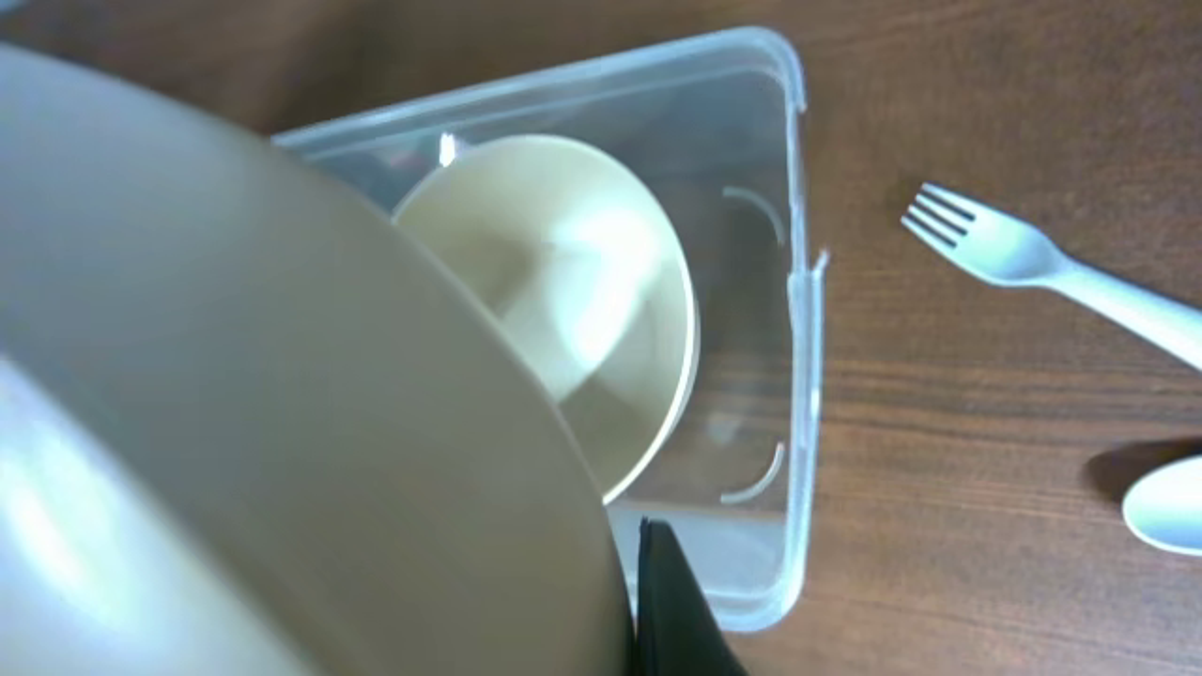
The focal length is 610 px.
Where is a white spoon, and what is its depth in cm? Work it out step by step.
Position in the image: (1161, 504)
Opposite edges: (1162, 468), (1162, 547)
Apparent size = 547 - 468 = 79 px
Actual size ≈ 2.7 cm
Depth = focal length * actual size / apparent size = 610 * 2.7 / 79 = 20.8 cm
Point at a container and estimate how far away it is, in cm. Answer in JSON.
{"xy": [686, 106], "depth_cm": 23.4}
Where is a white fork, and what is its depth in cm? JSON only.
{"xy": [996, 245], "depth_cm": 23.9}
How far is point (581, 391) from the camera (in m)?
0.31
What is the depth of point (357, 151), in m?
0.28
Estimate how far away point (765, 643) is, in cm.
26.9
